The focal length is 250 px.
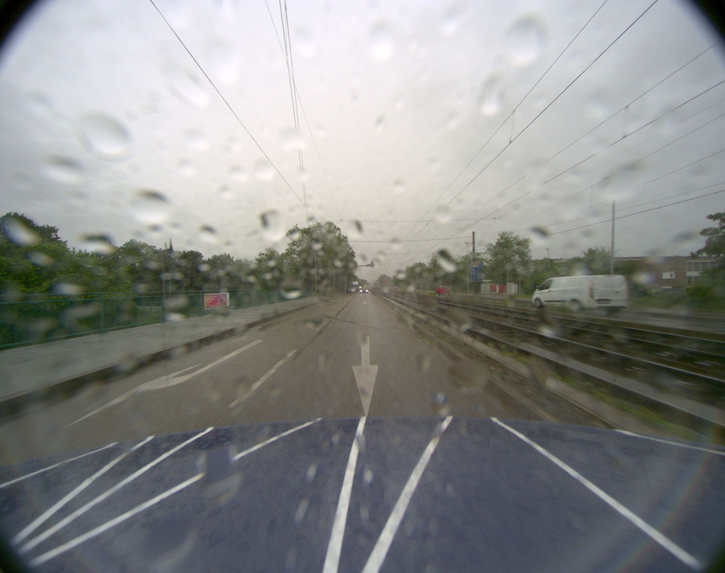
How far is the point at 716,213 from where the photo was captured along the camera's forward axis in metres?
27.1

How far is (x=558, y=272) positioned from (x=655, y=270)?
80014 mm

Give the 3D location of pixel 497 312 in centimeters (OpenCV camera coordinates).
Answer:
(774, 137, 1476)

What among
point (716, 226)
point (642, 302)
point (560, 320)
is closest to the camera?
point (560, 320)

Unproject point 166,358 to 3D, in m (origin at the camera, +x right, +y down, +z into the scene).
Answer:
(-4.77, 1.67, 6.15)

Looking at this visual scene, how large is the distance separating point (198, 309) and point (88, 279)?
25972 millimetres

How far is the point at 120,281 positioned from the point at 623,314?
4574cm

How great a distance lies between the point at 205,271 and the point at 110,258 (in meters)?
26.4

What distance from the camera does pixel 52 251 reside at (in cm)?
2892

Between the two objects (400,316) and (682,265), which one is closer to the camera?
(400,316)

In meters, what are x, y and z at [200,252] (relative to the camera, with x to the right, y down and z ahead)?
(-50.19, -11.20, 78.14)

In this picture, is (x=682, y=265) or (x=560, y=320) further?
(x=682, y=265)

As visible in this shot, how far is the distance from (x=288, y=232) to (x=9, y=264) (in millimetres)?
31985

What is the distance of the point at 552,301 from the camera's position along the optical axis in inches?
590

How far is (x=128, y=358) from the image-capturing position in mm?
5887

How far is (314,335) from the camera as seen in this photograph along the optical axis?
356 inches

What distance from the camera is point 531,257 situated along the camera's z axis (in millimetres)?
56347

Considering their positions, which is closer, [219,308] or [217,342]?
[217,342]

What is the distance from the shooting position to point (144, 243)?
76.3m

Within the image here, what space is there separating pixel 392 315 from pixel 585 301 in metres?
9.61

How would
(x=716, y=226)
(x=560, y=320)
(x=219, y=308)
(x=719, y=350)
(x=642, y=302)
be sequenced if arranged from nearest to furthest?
(x=719, y=350) → (x=560, y=320) → (x=642, y=302) → (x=219, y=308) → (x=716, y=226)

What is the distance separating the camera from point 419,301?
25600mm

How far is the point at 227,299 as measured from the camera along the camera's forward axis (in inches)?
607
